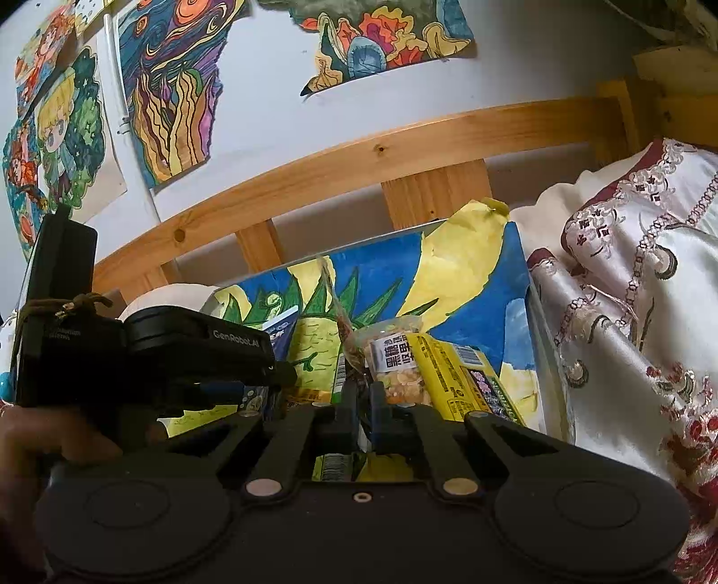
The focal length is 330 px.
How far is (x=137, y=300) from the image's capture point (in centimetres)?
41.6

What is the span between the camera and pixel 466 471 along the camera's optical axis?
0.060 meters

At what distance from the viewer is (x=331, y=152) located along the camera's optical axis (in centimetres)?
33.1

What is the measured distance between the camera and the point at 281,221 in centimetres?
38.5

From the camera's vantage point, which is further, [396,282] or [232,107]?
[232,107]

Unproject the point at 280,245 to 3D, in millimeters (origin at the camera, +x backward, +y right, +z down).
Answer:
(-396, -101, -79)

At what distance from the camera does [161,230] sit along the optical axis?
395 mm

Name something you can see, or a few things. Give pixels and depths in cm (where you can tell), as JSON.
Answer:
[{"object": "clear packet", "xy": [346, 332]}, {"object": "yellow pack", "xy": [452, 377], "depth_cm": 16.4}]

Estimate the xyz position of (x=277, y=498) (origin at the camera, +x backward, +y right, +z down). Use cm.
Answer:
(-5.2, -1.5, 3.3)

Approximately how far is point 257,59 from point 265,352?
0.407 metres

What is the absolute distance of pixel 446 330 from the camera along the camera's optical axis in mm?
240

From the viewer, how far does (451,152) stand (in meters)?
0.318

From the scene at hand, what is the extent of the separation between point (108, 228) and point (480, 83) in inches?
25.33

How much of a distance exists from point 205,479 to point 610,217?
242 millimetres

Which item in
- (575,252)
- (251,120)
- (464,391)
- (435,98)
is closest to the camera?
(464,391)

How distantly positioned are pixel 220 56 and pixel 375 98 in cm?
23.6

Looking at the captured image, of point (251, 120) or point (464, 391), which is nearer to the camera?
point (464, 391)

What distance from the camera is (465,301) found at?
0.255 m
